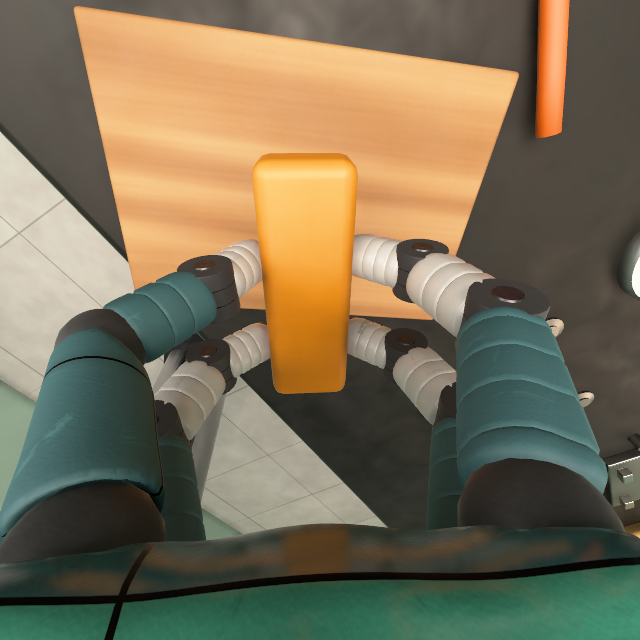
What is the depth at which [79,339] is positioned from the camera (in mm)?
69

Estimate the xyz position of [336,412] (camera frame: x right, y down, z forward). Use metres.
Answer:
(0.020, 0.114, 0.412)

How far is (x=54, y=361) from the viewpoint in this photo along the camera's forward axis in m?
0.065

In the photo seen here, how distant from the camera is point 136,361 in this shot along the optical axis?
0.070m

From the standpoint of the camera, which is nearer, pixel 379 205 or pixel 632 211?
pixel 379 205

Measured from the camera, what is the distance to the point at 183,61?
21.0 cm

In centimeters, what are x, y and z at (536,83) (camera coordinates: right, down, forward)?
(15.2, -16.6, 23.5)

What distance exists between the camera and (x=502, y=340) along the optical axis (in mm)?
65

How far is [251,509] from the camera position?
1994 millimetres

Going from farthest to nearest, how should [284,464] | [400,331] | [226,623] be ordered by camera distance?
[284,464], [400,331], [226,623]

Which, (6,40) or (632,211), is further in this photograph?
(632,211)

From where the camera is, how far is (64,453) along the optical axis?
0.046 m

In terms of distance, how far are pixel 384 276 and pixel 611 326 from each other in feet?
1.265

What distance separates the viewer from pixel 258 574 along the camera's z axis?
3.0cm

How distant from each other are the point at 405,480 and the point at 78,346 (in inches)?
20.78

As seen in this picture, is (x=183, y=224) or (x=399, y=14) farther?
(x=183, y=224)

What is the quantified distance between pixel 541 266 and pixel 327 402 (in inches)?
10.37

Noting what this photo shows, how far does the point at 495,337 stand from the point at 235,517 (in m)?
2.366

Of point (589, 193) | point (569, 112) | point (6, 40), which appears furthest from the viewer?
point (589, 193)

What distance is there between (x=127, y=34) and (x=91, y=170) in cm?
9.4

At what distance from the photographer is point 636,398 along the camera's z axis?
0.430 m

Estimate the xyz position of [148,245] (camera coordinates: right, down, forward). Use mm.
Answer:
(-140, -61, 273)

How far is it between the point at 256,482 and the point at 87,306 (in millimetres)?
1241
